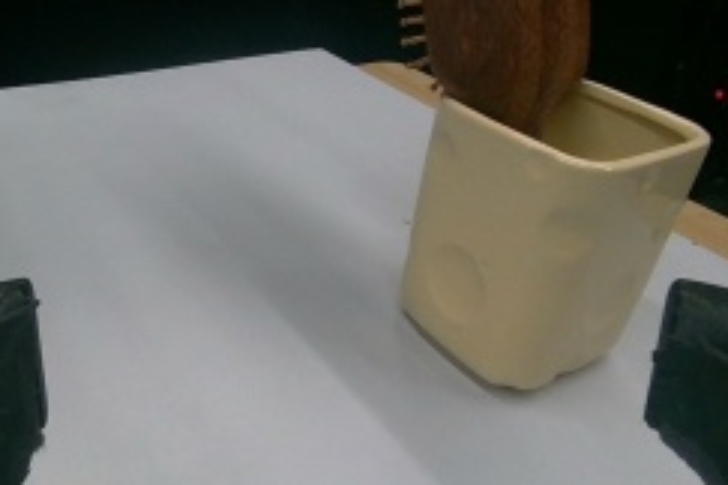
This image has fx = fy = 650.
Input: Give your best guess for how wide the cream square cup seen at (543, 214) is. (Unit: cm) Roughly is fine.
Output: Approx. 10 cm
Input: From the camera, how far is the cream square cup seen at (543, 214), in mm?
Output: Approx. 224 mm
